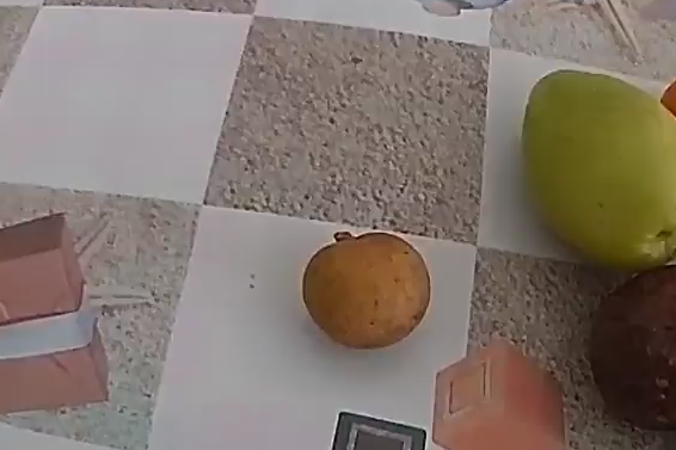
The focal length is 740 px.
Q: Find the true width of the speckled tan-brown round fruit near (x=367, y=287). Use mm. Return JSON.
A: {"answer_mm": 26}
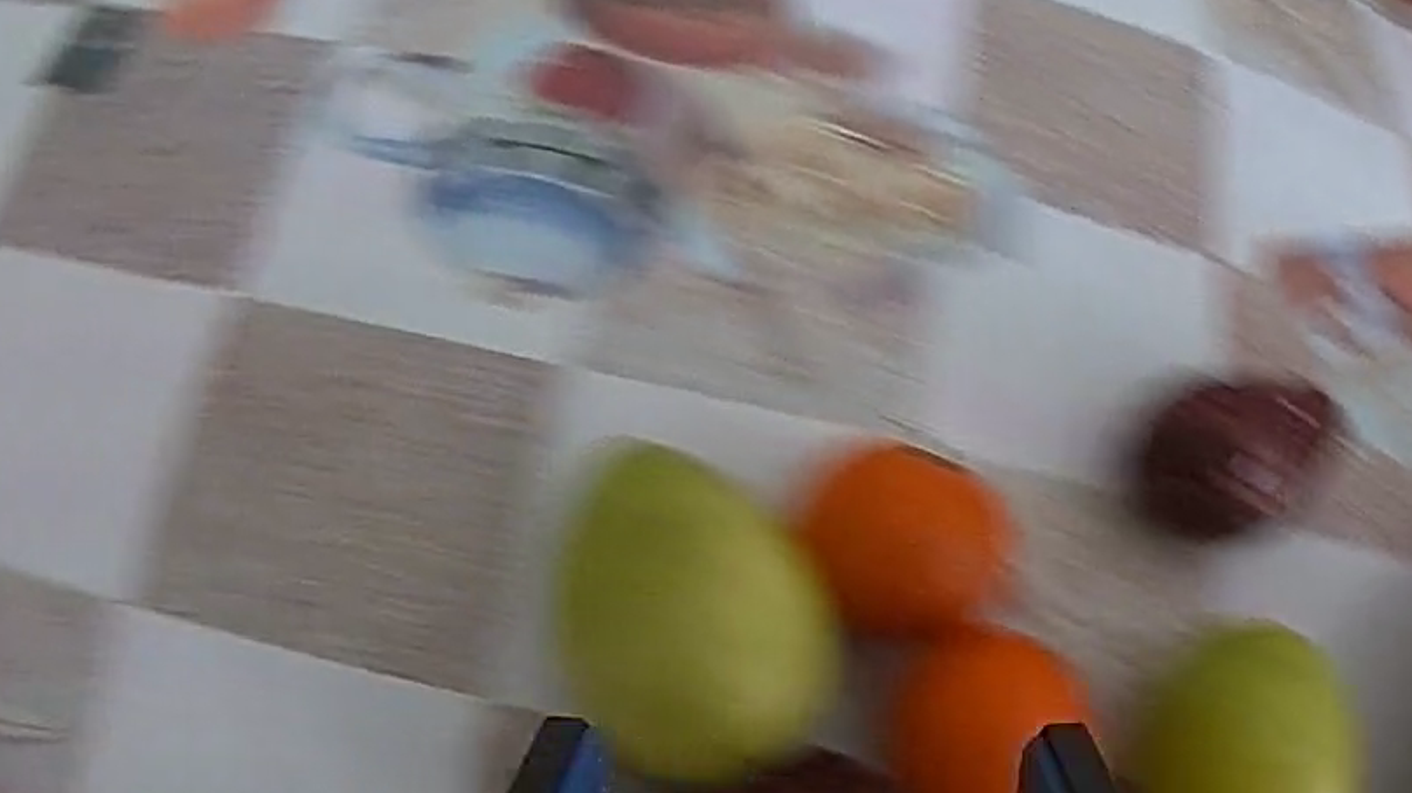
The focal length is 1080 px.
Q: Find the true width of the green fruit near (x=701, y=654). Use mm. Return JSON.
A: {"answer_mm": 43}
